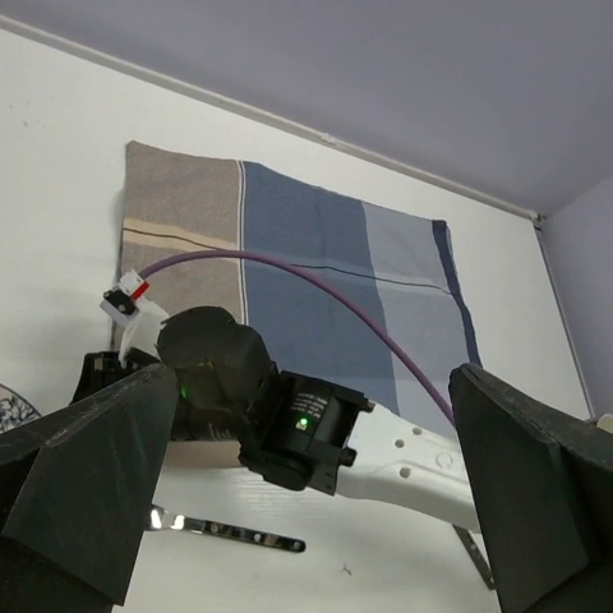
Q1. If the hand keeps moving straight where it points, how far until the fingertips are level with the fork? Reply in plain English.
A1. I'd say 2.4 inches.

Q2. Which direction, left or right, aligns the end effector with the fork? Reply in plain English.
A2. Left for the fork.

